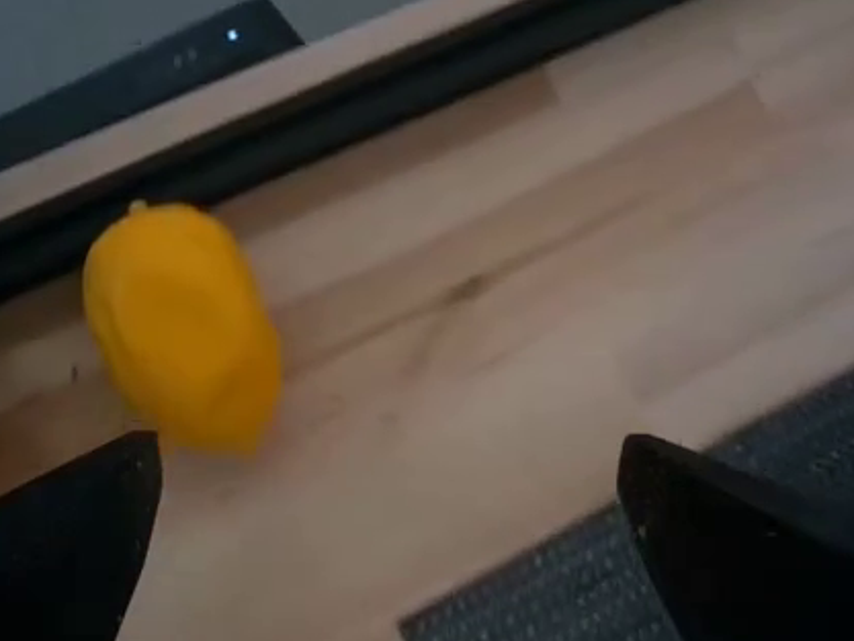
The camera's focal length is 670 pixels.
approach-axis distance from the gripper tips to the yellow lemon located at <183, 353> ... 0.077 meters.
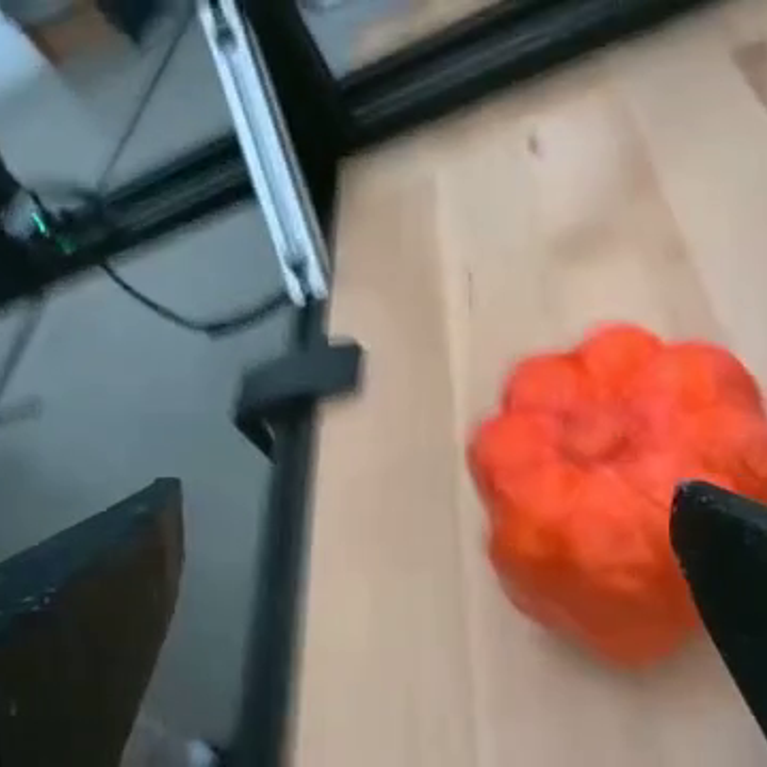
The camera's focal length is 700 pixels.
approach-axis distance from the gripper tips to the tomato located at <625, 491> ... 0.035 meters.
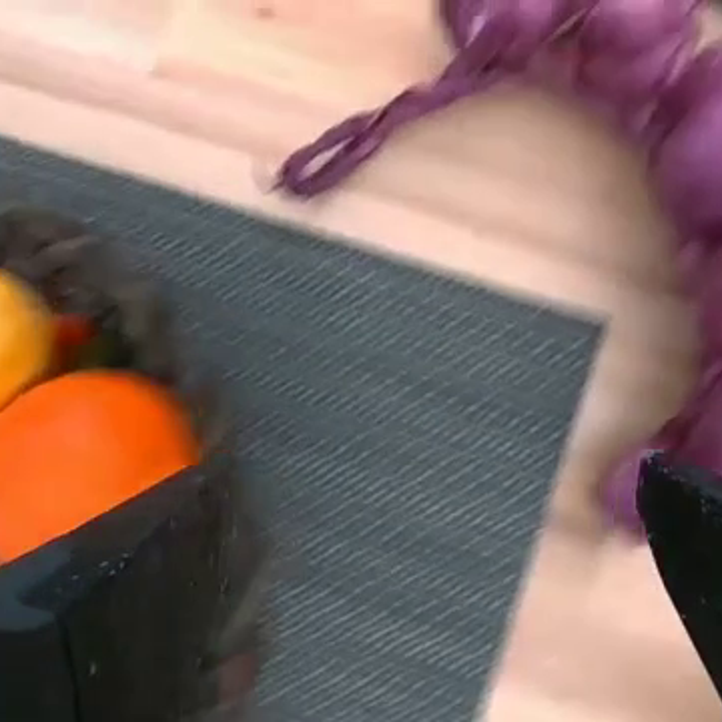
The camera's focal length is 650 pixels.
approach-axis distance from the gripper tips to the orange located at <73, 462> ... 0.068 meters.
